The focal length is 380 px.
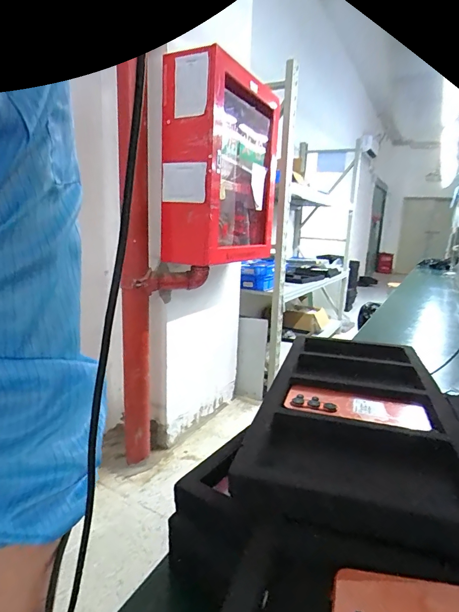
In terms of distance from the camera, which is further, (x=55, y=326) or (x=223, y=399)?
(x=223, y=399)

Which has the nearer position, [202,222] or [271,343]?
[202,222]

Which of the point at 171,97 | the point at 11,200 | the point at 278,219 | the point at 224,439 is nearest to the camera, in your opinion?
the point at 11,200

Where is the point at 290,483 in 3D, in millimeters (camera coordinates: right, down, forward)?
(54, 157, 333)

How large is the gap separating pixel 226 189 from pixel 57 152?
1.602 meters

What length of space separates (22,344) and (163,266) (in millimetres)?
1417

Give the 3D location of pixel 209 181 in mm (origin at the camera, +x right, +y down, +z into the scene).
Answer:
(-77, -474, 1436)

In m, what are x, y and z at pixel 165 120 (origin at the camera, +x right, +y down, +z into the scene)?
(-0.246, -0.707, 1.442)

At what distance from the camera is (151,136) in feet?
4.873

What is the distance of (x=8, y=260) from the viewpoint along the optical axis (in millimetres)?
236

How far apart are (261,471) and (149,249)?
4.417 ft

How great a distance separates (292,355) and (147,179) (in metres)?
1.170

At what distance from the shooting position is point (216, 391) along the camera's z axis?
2229mm

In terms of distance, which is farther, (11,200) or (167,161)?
(167,161)

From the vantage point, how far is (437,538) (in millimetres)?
287

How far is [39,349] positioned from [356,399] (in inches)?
15.45

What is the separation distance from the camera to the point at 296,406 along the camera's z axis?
48.2 cm

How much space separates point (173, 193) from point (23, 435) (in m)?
1.365

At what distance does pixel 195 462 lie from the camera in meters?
1.742

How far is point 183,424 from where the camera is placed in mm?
1950

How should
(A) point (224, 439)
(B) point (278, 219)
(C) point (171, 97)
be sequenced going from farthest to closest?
(B) point (278, 219) > (A) point (224, 439) > (C) point (171, 97)

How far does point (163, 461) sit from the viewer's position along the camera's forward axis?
1.709 metres

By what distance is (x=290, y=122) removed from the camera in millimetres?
2099
